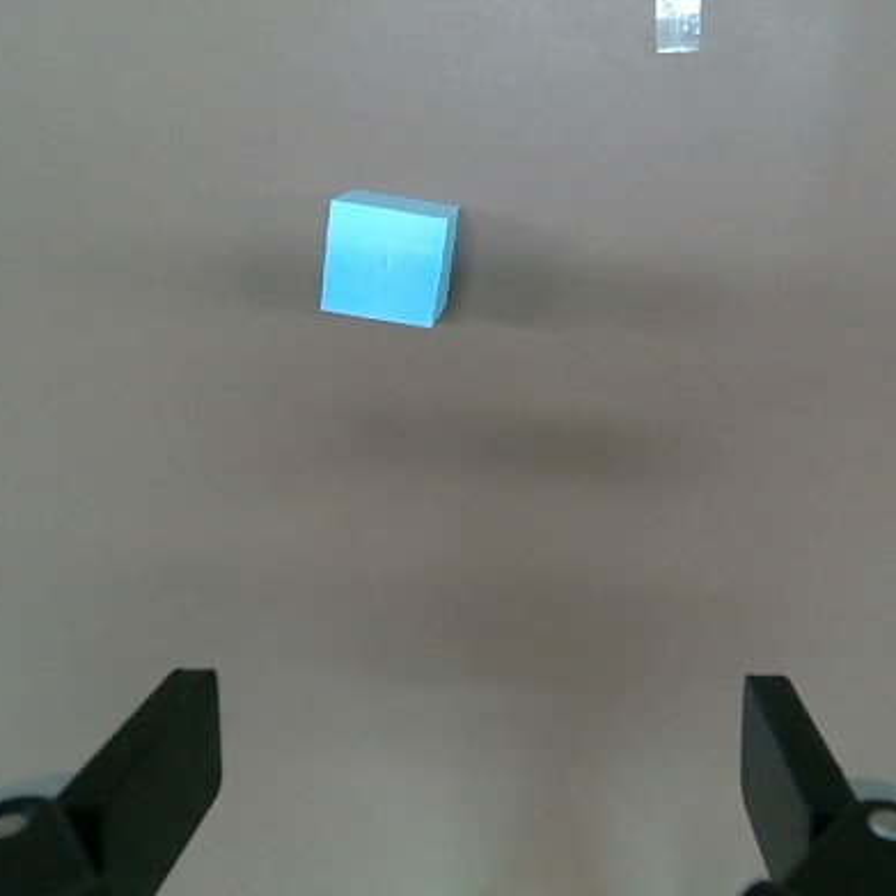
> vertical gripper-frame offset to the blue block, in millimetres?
87 mm up
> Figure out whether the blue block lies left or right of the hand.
left
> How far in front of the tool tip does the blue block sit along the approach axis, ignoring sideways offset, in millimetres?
~316 mm
